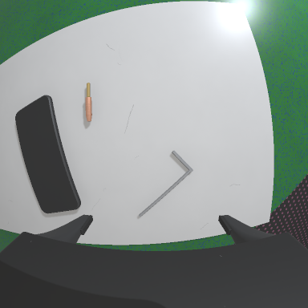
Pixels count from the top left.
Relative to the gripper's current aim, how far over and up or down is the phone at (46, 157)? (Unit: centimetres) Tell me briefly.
Move the gripper 14.1 cm left and 3.5 cm up.
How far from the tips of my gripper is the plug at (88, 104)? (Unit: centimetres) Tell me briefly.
approx 14.1 cm
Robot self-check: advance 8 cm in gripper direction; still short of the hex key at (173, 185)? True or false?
false
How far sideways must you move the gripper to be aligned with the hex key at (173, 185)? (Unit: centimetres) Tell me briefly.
Just about 2.0 cm right.
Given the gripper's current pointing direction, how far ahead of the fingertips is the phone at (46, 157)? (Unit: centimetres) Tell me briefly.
7.0 cm or so.
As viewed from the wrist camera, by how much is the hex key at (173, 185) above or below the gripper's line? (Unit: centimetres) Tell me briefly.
Shift 0.5 cm up to line up.
